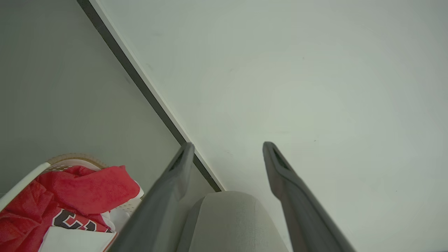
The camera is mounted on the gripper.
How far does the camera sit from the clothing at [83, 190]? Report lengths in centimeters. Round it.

About 32 cm

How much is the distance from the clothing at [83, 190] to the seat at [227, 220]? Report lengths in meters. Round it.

About 0.45 m

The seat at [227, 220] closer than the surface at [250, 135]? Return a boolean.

True

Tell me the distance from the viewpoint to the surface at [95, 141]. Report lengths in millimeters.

About 491 mm

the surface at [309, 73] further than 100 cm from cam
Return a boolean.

False

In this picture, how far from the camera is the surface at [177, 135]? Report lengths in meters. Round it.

About 0.82 m

